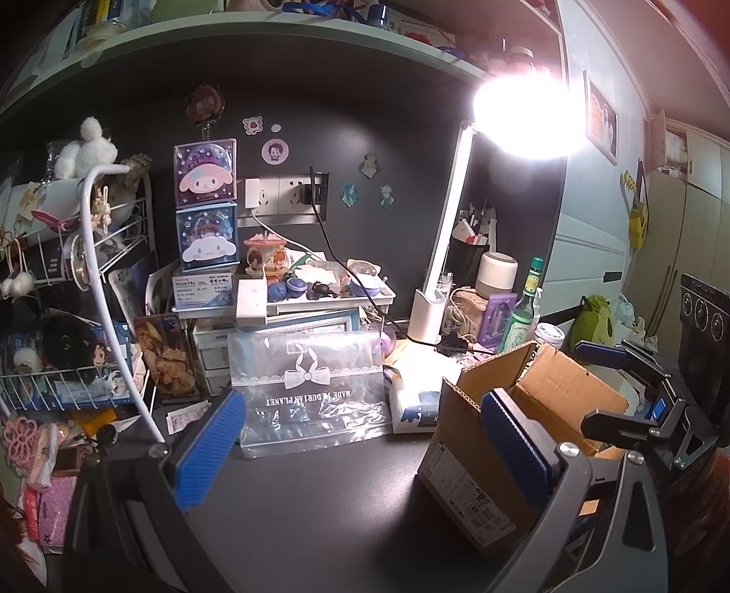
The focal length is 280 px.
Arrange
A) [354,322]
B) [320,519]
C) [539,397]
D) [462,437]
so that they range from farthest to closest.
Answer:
[354,322] → [539,397] → [320,519] → [462,437]

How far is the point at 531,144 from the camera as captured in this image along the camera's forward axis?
12.20 inches

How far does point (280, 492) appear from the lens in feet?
0.908

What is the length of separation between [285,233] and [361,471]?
0.435m

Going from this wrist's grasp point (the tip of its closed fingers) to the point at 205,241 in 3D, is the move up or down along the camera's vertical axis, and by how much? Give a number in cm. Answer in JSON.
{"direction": "up", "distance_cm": 12.4}

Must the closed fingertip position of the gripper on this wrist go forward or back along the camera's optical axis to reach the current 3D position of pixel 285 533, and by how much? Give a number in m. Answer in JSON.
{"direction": "forward", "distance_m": 0.098}

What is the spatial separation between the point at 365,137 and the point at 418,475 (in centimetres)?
59.1

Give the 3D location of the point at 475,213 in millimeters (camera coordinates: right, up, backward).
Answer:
(269, 229, -612)

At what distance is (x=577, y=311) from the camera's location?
91.1 centimetres

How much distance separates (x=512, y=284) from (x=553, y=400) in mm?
359

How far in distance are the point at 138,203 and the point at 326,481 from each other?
1.724 ft

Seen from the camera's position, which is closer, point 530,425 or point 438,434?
point 530,425

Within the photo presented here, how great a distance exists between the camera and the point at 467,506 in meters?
0.226

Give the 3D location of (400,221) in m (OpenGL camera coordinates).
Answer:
(0.080, 0.191, -0.595)

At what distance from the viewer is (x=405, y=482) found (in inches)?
12.11

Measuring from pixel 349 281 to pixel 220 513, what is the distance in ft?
1.270

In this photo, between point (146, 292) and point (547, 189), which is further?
point (547, 189)

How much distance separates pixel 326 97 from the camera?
0.419 metres

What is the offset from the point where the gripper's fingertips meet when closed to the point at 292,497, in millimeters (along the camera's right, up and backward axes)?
(-86, -193, -143)

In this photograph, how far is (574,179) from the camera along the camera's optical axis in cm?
71.3

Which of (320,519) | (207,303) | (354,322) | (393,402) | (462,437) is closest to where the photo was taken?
(462,437)

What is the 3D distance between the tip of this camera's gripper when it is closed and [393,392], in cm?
30.1

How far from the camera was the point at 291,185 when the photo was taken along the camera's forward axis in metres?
0.483

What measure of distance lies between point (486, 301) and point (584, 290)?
732mm

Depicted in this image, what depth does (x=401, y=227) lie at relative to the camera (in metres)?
0.602

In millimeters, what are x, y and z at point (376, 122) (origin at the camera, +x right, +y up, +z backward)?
(26, 380, -480)

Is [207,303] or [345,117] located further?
[345,117]
